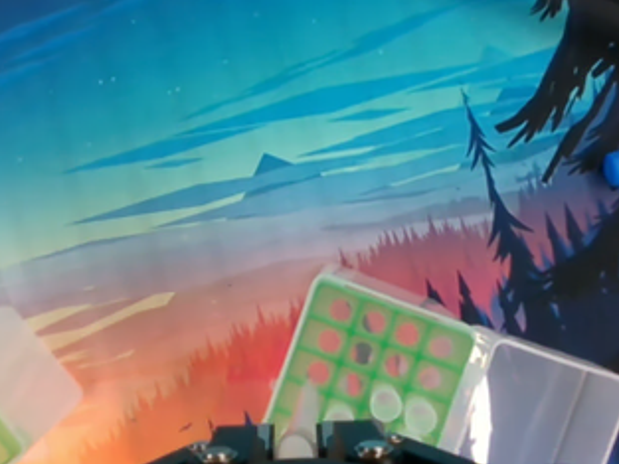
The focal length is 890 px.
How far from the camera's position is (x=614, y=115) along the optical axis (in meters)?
0.572

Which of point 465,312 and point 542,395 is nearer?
point 542,395

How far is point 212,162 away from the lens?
0.584 meters

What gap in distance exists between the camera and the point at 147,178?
0.586 meters

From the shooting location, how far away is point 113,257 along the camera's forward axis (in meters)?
0.589

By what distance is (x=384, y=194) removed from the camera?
58.1cm

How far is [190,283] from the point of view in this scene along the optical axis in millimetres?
588

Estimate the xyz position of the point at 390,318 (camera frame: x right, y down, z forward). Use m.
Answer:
(0.041, 0.044, 0.451)

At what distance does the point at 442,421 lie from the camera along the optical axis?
44.7cm

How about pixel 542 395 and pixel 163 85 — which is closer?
pixel 542 395

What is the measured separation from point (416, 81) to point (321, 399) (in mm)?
229

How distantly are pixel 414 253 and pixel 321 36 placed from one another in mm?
154

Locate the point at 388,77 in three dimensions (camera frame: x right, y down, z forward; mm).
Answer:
(51, -100, 577)

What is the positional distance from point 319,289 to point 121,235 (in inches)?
7.40

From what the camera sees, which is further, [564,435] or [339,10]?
[339,10]

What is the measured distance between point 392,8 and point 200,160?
159mm

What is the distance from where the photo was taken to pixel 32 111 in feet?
1.922

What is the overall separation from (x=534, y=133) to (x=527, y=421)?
18.1cm

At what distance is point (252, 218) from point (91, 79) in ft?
0.457

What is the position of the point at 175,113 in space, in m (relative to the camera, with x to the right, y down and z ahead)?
(-0.088, -0.078, 0.583)

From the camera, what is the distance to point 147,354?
0.592 m
